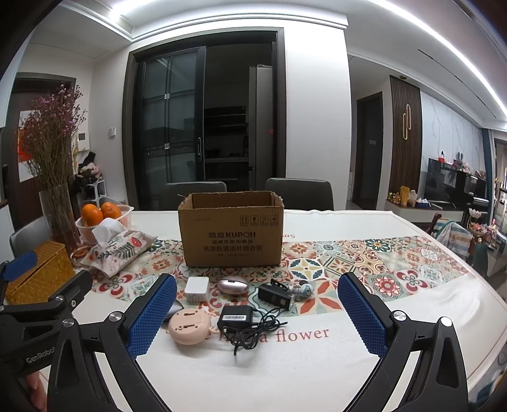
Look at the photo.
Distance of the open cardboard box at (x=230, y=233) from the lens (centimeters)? About 41.1 centimeters
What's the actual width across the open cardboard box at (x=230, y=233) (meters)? About 0.224 meters
